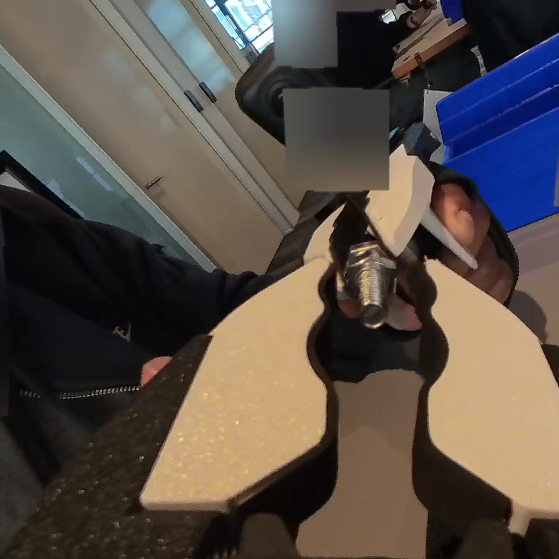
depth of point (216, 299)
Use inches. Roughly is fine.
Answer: Point (216, 299) sits about 18 inches away.
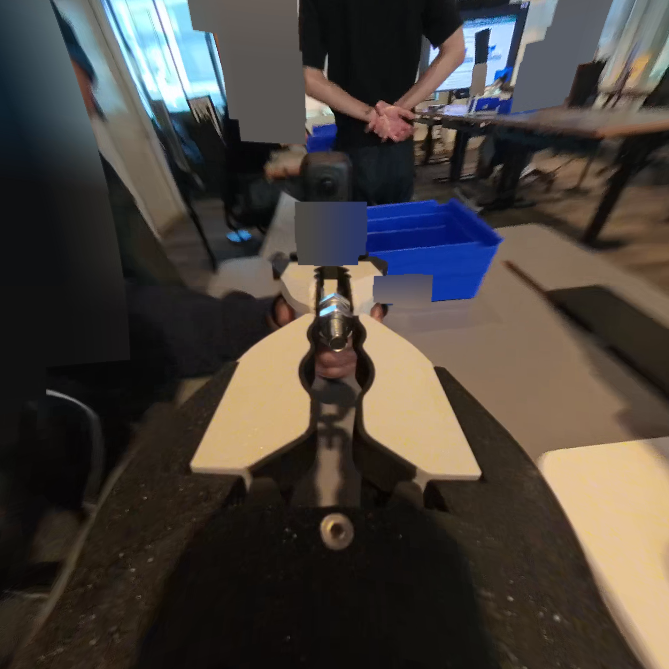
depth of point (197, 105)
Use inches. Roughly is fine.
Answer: Point (197, 105) sits about 79 inches away.
